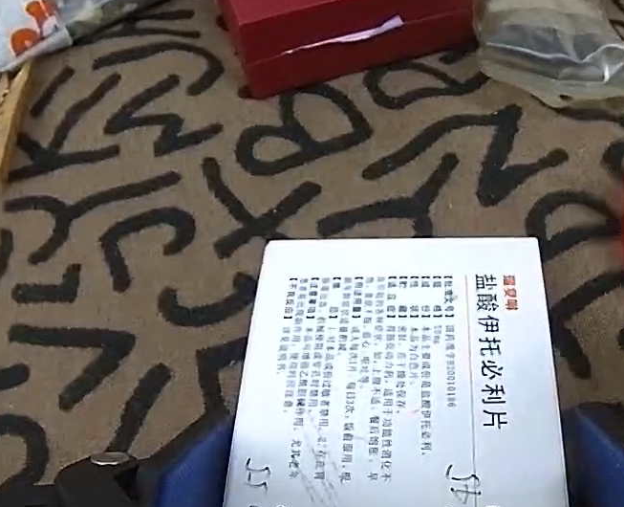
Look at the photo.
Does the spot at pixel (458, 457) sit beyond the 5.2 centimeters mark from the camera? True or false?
True.
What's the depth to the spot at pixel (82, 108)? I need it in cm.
24.4
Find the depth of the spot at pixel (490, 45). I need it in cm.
23.1
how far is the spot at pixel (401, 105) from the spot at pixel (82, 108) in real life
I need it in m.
0.113
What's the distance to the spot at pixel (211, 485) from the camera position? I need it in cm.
12.5
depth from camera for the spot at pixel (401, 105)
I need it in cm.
23.0
